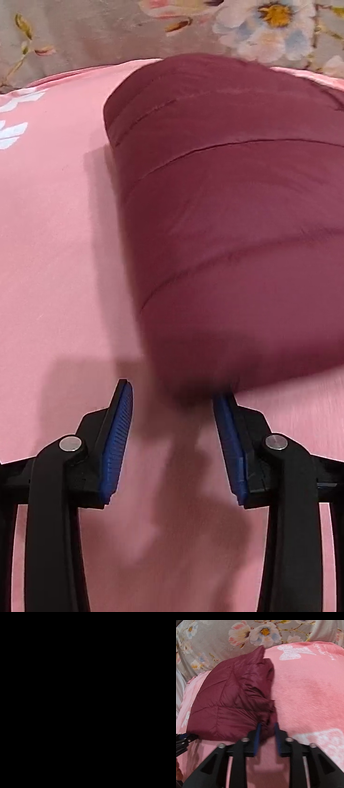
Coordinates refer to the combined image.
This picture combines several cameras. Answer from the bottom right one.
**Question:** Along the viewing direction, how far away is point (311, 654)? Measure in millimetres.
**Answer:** 294

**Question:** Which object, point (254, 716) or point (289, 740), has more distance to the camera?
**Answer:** point (254, 716)

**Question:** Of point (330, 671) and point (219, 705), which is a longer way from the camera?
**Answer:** point (330, 671)

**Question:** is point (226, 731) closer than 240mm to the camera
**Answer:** yes

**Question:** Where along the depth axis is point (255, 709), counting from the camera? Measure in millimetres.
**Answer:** 129

